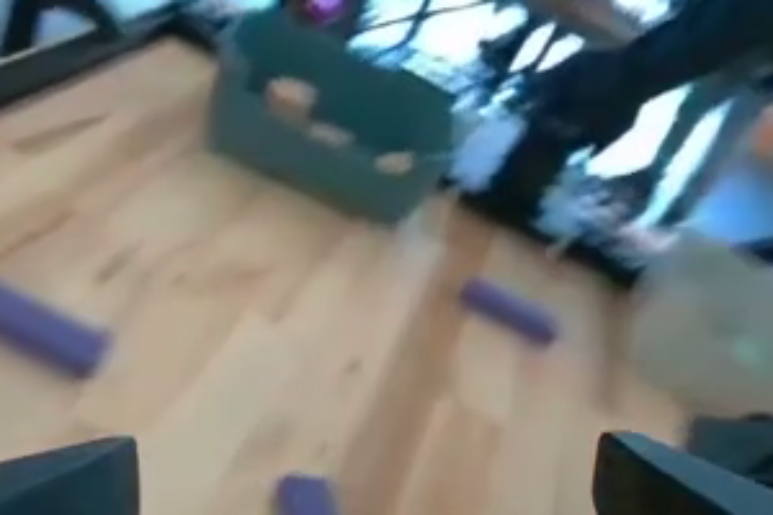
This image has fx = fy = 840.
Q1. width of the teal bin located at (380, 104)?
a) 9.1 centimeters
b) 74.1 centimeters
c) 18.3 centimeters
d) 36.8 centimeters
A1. c)

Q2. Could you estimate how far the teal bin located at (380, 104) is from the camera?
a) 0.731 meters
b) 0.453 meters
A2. a)

